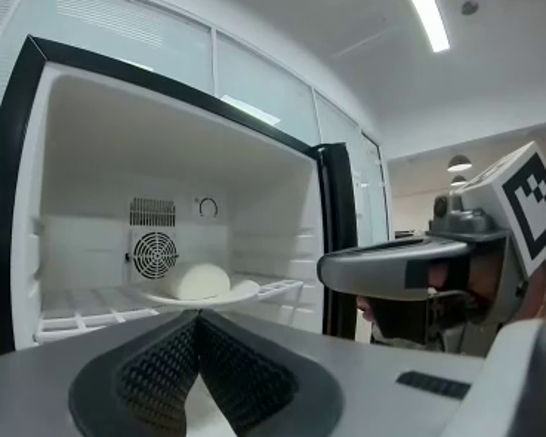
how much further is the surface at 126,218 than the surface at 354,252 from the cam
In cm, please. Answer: ~12 centimeters
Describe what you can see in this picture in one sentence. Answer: My gripper is in front of an open, mostly empty white fridge compartment with a pale, rounded item on a white plate on its wire shelf, while another gripper-like device with a black-and-white marker is on the right.
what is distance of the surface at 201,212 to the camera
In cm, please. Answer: ~41 centimeters
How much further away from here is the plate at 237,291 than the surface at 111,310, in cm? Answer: ~10 centimeters
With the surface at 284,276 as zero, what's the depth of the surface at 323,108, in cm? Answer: ~165 centimeters
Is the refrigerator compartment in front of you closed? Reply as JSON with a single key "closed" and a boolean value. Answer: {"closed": false}
